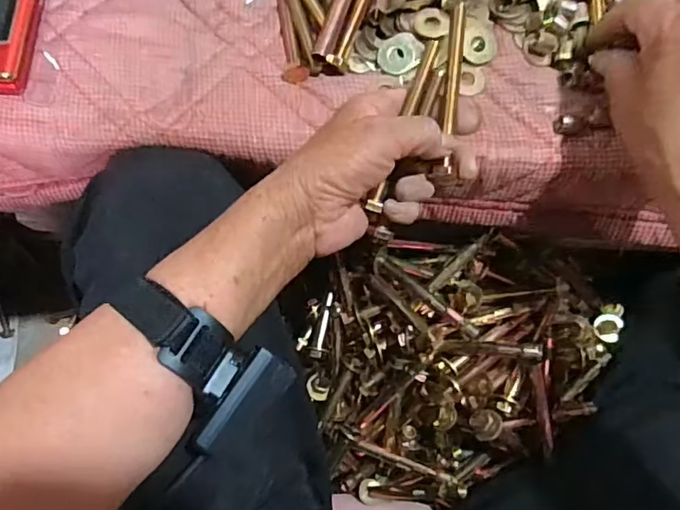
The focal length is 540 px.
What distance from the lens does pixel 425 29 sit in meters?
0.39

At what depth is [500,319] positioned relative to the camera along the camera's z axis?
467 mm

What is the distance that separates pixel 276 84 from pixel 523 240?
0.859 ft

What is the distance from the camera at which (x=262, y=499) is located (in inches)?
13.78

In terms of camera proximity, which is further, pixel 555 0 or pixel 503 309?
pixel 503 309

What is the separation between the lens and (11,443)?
22.4 cm

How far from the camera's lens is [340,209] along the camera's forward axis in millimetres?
316

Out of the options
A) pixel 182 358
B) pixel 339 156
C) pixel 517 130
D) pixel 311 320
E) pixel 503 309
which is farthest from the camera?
pixel 311 320

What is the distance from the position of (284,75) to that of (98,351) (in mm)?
229

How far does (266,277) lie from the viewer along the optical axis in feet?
0.99

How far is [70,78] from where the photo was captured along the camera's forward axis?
1.226 feet

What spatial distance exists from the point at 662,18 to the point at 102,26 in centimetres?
35.0

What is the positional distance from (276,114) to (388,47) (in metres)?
0.09

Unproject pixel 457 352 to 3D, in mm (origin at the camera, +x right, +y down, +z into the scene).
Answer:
(98, 85, 465)

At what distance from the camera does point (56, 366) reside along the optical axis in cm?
24.8

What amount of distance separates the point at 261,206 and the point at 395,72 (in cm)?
15.7

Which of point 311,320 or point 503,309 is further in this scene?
point 311,320

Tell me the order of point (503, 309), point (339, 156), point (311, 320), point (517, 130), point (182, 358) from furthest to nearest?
point (311, 320)
point (503, 309)
point (517, 130)
point (339, 156)
point (182, 358)

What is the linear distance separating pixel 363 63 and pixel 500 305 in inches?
8.82

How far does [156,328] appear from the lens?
263 millimetres

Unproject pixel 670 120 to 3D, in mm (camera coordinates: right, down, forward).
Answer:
(172, -69, 314)

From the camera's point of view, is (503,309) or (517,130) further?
(503,309)

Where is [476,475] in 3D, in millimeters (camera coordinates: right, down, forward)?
(124, 206, 494)
